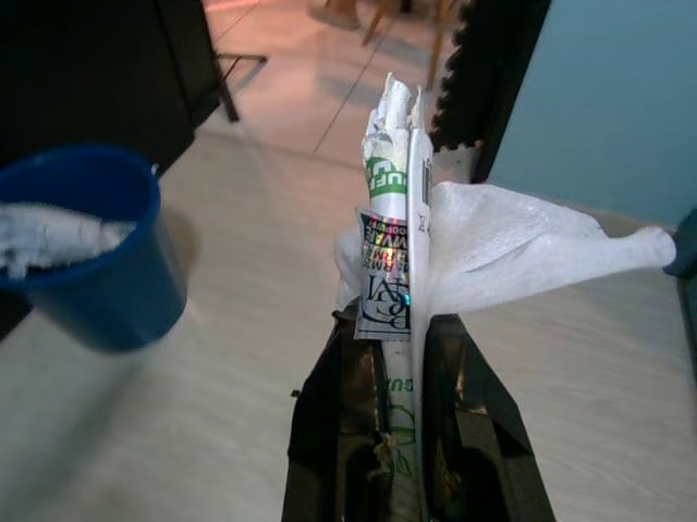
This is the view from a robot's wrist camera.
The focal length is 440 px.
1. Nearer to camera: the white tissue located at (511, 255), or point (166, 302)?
The white tissue located at (511, 255).
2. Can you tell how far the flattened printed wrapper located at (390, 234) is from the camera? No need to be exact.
0.08 m.
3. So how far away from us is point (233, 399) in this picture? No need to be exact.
0.80 m.
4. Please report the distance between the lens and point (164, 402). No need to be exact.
0.80 m.
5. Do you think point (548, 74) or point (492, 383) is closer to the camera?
Point (492, 383).
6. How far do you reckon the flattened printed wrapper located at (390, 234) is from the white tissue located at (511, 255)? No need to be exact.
0.04 m.
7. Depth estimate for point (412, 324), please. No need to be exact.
0.08 m.
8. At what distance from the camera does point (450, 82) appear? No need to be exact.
1.02 m.
